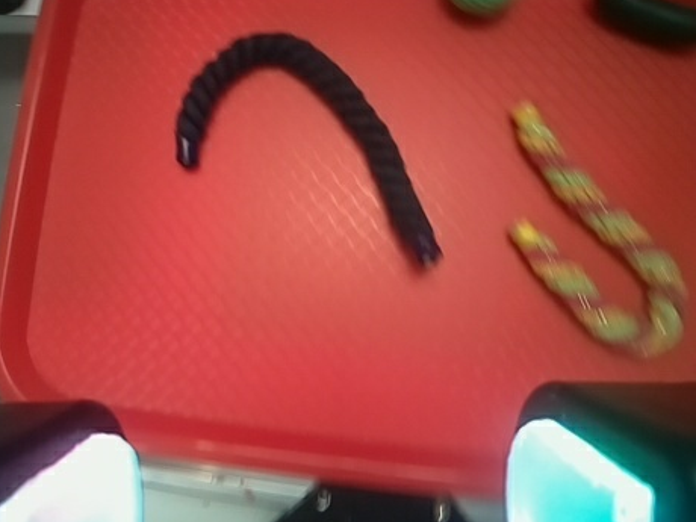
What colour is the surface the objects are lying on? Red
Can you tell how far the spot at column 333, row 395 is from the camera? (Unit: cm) 26.4
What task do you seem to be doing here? Picking up ropes from a tray
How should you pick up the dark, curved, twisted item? Close your fingers across its middle and lift slowly, since it may bend and its ends may droop.
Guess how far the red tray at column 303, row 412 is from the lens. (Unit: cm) 26.3
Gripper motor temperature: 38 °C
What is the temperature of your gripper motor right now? My gripper motor is at 38 °C.
